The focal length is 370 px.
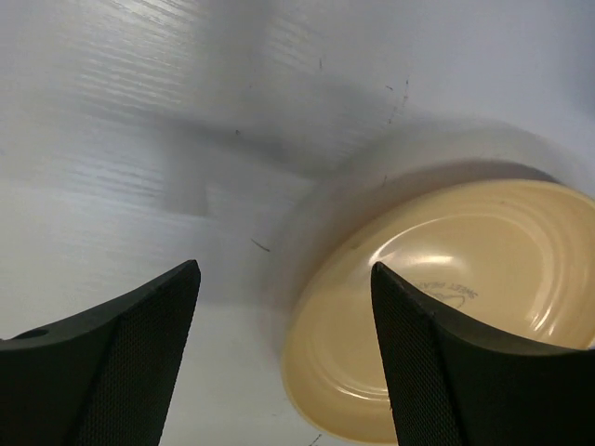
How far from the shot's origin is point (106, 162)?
0.502ft

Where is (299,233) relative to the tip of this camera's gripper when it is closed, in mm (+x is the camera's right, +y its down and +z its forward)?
(7, -13, 36)

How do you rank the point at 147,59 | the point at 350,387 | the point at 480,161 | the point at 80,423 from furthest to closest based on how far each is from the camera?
the point at 350,387, the point at 480,161, the point at 147,59, the point at 80,423

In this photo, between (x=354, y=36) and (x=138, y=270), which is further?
(x=138, y=270)

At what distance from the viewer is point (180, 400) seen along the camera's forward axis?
0.23m

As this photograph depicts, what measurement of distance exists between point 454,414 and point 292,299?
139 millimetres

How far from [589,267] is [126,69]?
26.5cm

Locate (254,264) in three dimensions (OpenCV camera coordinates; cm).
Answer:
(-2.2, 2.0, 19.0)

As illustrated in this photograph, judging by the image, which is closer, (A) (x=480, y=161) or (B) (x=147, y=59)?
(B) (x=147, y=59)

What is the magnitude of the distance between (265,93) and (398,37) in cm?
5.8

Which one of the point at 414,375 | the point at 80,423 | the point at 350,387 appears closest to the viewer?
the point at 80,423

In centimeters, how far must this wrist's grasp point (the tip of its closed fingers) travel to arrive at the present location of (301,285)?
5.6

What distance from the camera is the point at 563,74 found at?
0.17 meters

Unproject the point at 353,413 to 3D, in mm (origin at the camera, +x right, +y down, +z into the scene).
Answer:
(38, 127, 245)

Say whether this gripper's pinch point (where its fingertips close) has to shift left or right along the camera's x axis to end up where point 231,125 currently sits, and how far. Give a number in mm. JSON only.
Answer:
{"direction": "left", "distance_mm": 22}

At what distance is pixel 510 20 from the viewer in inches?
5.92

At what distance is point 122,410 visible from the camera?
0.09 m

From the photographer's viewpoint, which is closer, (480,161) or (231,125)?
(231,125)

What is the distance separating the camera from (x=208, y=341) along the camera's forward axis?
0.21 metres

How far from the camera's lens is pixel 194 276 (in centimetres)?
14.6

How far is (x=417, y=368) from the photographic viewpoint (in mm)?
92

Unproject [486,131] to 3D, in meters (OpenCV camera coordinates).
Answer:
(0.091, -0.046, 0.174)

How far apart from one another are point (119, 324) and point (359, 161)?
12.3cm

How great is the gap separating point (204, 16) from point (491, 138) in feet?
0.46

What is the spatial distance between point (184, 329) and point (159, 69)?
9.9 centimetres

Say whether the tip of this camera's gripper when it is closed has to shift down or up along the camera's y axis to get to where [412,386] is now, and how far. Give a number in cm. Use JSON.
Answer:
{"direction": "down", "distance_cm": 2.6}

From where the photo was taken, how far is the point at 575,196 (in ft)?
0.57
